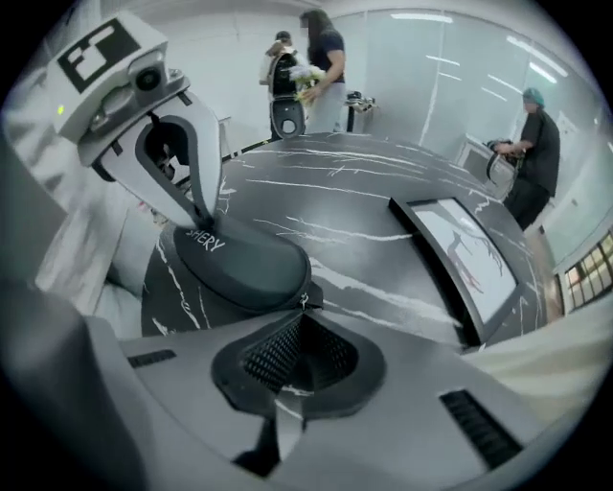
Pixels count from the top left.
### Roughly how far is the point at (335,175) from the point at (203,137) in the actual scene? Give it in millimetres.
225

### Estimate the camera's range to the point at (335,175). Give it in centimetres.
25.8

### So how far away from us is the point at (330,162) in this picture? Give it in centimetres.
29.4

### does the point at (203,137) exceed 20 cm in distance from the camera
No

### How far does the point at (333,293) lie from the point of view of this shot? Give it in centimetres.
12.8

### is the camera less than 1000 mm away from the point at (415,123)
No

